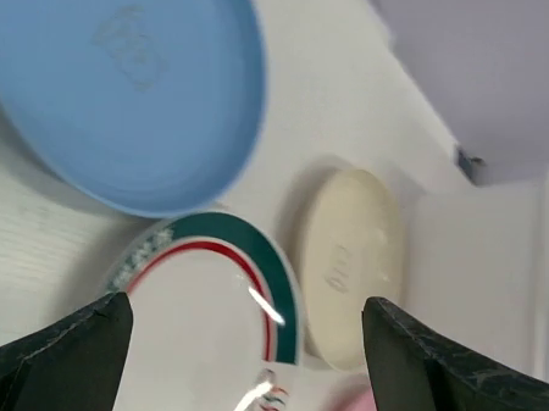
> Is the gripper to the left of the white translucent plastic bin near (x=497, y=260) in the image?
Yes.
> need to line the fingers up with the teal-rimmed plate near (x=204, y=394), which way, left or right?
Left.
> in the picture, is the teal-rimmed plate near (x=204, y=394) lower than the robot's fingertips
Yes.
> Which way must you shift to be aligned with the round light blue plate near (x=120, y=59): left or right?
Left.
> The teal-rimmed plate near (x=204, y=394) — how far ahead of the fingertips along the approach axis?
0.06 metres.
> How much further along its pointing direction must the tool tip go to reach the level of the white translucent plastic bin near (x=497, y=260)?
0.22 metres.
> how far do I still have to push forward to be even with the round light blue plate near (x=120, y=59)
0.18 metres.
